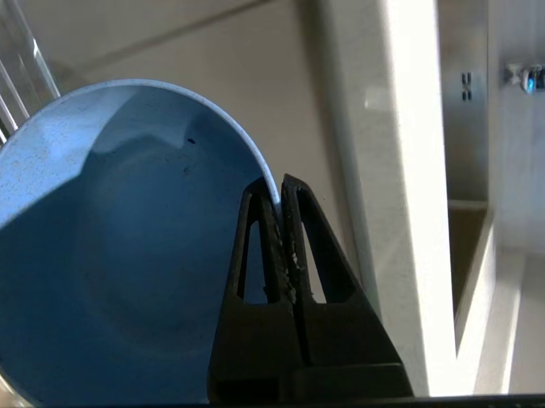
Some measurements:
### How far away does the pale blue bowl at [114, 244] sit from the point where this was shot? (in mm) Use a full sentence.
Looking through the camera, the pale blue bowl at [114, 244] is about 182 mm away.

### What's the 3D distance the point at [104, 251] to the pale blue bowl at [114, 244]? (in mm) Use a full sentence.
Taking depth into account, the point at [104, 251] and the pale blue bowl at [114, 244] are 6 mm apart.

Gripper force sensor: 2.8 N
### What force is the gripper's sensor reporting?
The gripper's force sensor reports 2.8 N.

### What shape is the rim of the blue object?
Round

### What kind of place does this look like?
It looks like a kitchen counter beside a sink.

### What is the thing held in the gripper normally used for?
Holding food

